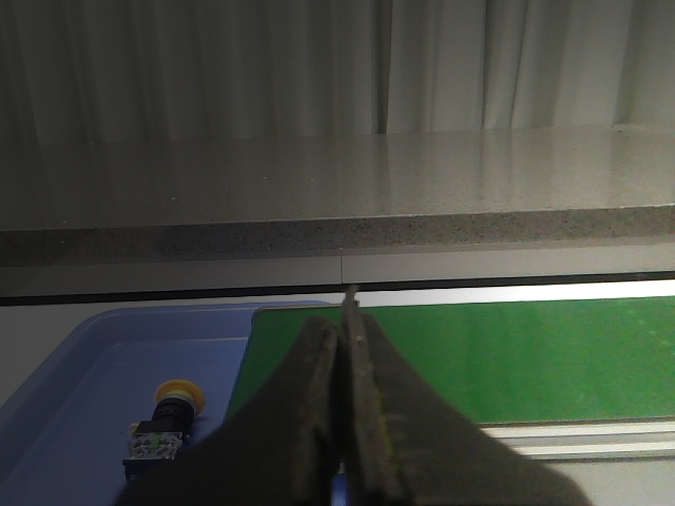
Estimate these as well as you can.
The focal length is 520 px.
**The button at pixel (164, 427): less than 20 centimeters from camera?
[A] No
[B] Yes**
[A] No

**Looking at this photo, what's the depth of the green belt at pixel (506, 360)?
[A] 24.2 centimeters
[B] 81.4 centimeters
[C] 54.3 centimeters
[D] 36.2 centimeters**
[D] 36.2 centimeters

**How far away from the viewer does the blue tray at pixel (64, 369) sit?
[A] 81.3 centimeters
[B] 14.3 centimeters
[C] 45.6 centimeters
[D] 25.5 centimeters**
[C] 45.6 centimeters

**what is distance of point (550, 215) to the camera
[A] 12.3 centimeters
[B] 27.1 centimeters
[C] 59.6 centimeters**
[C] 59.6 centimeters

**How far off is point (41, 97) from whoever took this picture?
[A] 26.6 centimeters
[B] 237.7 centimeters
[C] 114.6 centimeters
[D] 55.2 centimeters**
[C] 114.6 centimeters

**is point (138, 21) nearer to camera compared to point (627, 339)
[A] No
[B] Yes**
[A] No

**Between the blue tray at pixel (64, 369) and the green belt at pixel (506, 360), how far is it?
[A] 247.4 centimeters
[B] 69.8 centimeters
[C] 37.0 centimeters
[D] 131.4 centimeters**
[C] 37.0 centimeters

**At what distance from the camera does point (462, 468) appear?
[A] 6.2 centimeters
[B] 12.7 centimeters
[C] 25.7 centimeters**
[A] 6.2 centimeters

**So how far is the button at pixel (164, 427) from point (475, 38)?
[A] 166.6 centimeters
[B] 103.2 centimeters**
[B] 103.2 centimeters

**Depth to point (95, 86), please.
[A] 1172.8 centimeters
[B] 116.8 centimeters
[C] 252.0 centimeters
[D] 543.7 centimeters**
[B] 116.8 centimeters

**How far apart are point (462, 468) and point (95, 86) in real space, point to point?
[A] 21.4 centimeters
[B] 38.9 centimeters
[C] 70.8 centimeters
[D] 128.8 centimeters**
[D] 128.8 centimeters

